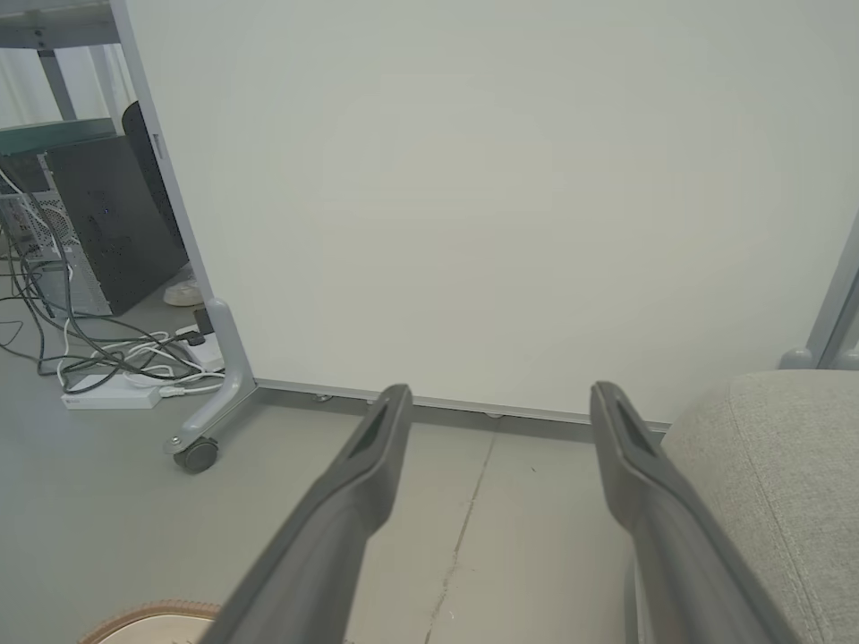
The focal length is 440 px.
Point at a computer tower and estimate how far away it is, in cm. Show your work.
Location: (83, 177)
Endpoints: (59, 146), (116, 315)
Size in the image = √((116 - 59)² + (315 - 146)²) = 178 px
Real size ≈ 44.2 cm
Depth = focal length · real size / size in the image = 440 · 44.2 / 178 = 109.3 cm
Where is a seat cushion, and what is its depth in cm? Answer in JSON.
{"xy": [811, 450], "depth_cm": 28.0}
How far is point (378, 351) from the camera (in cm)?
73.4
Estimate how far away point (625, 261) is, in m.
0.595
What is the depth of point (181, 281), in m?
1.416
